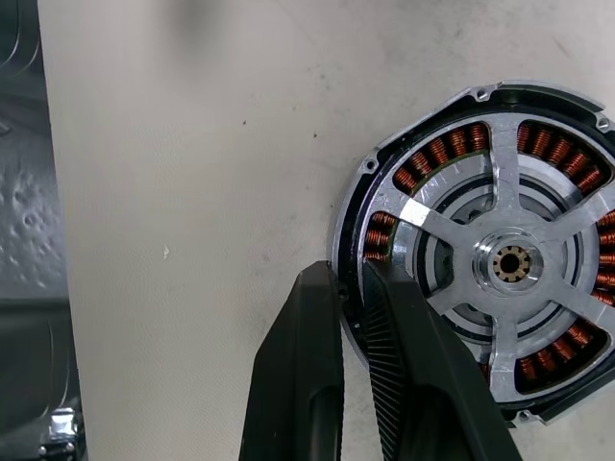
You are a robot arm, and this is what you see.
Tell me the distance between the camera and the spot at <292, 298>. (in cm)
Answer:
approximately 7.8 centimetres
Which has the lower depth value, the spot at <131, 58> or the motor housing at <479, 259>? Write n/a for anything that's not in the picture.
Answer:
the motor housing at <479, 259>
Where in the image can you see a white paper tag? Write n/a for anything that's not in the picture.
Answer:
n/a
